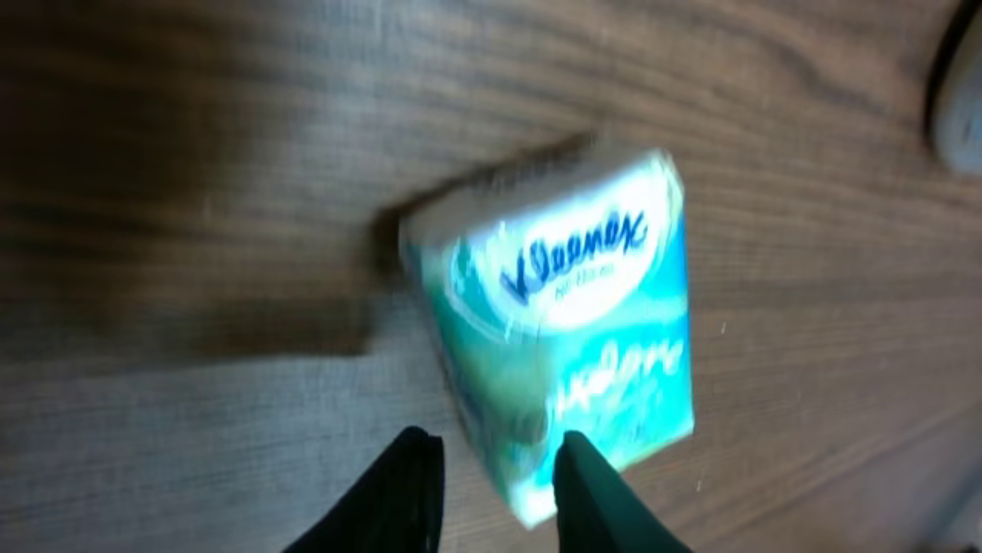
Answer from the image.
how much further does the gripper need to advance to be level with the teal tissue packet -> around 0.3 in
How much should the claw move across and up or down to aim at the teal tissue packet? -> 0.4 in to the right, 1.5 in up
